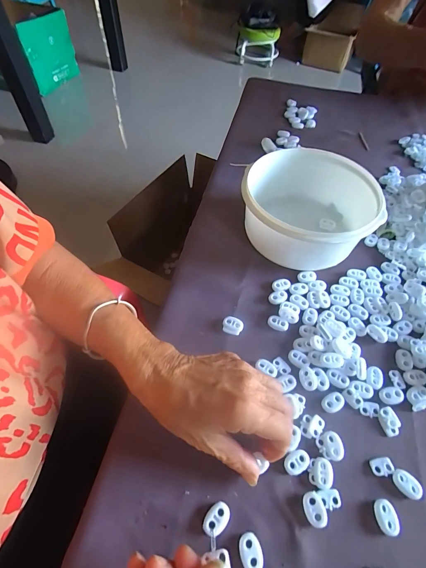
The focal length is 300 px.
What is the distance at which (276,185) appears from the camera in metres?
0.431

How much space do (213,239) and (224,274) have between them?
63 mm

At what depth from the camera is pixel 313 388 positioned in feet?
0.940

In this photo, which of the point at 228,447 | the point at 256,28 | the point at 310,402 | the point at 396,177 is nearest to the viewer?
the point at 228,447

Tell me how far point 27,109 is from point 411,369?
1.743 meters

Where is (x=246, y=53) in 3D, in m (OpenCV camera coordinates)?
(0.214, -1.483, 1.914)

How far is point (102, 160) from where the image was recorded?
2.252 metres

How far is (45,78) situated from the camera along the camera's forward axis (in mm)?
1657

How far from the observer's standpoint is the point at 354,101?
2.027 feet

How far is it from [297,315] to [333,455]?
135mm

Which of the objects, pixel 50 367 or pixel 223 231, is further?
pixel 223 231

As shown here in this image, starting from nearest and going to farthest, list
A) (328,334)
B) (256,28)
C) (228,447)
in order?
(228,447) < (328,334) < (256,28)

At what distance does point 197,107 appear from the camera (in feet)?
7.371

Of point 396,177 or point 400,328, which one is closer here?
point 400,328

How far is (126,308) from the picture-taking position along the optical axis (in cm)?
28.0

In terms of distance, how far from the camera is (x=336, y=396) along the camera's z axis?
28.1cm

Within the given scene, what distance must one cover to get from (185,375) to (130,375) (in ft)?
0.146

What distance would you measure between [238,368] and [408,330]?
20.9 centimetres

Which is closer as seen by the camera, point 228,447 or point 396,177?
point 228,447

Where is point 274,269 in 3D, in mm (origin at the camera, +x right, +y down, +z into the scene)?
(77, -18, 373)

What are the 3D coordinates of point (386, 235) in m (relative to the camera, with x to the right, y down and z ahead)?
(0.230, -0.065, 0.396)

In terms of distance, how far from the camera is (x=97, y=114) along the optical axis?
219.0cm

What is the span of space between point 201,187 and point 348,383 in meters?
0.775
